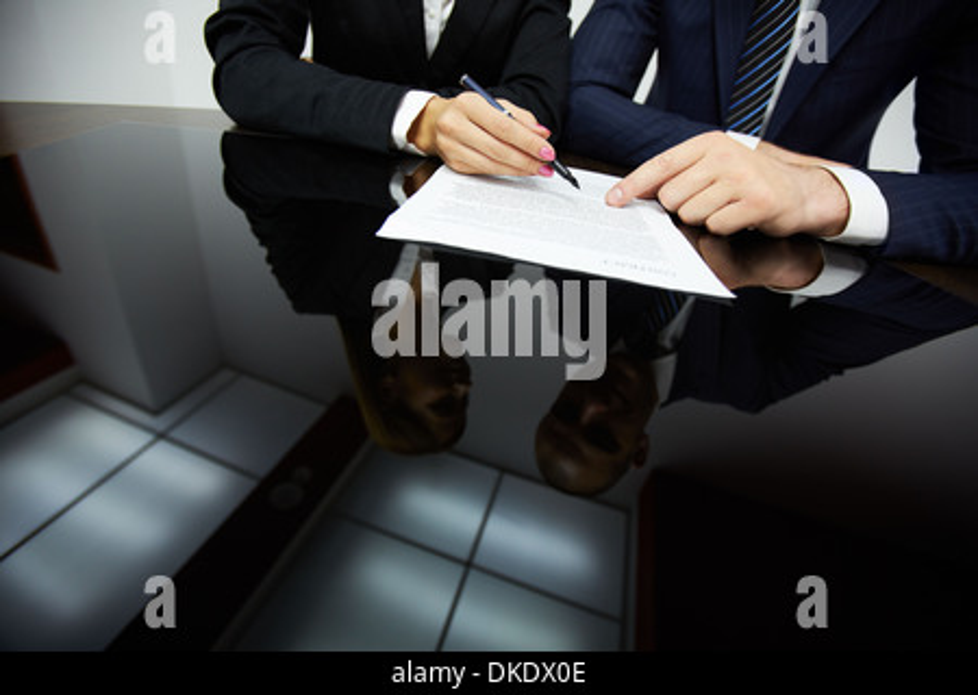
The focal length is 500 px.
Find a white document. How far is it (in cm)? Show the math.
Location: (553, 229)
Edges: (405, 203), (731, 294)
Size in the image = sqrt((731 - 405)^2 + (294 - 203)^2) = 338 px
Real size: about 21.0 cm
Depth = focal length * real size / size in the image = 500 * 21.0 / 338 = 31.1 cm
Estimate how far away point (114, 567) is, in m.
0.24
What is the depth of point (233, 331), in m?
0.33
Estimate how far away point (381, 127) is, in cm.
44.1
